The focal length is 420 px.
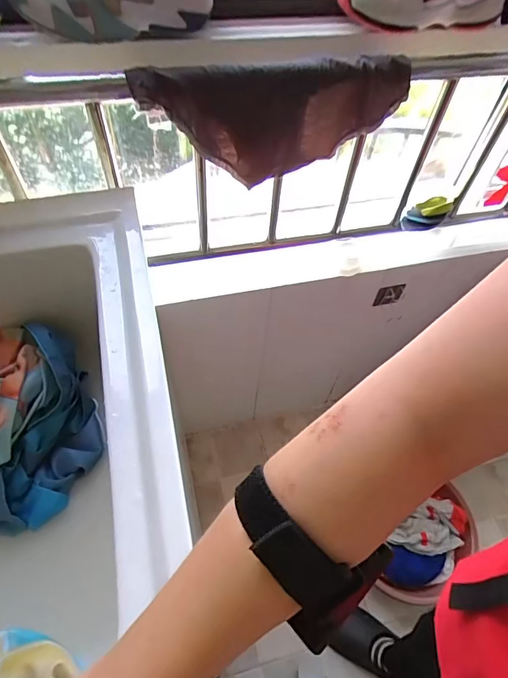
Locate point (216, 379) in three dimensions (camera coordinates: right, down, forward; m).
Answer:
(-0.113, 0.124, 1.279)

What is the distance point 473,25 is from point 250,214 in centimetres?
47.1

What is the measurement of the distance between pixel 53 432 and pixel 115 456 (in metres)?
0.200

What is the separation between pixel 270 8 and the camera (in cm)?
59.9

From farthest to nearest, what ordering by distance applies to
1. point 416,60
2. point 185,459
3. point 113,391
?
point 185,459, point 416,60, point 113,391

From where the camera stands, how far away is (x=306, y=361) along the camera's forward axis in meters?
1.366

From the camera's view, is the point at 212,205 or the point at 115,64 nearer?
the point at 115,64

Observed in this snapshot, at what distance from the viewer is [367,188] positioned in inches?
59.55

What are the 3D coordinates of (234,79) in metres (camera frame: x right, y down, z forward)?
(-0.025, -0.336, 0.542)

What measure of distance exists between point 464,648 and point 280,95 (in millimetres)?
774

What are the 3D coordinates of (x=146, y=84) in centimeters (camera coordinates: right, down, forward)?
(-13.0, -30.7, 50.4)

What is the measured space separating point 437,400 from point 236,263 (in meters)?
0.664

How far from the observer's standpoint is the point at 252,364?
1.305 meters

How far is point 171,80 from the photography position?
1.694 ft

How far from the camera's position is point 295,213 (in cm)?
93.4

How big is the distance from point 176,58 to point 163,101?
73 millimetres

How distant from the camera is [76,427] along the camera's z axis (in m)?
0.551

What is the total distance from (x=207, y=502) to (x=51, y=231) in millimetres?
1005

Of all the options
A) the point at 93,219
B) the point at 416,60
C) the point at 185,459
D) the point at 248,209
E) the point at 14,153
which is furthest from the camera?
the point at 185,459

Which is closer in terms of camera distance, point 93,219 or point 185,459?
point 93,219

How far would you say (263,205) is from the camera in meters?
0.870

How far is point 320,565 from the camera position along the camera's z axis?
0.614 feet

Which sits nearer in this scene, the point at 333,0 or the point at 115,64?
the point at 115,64
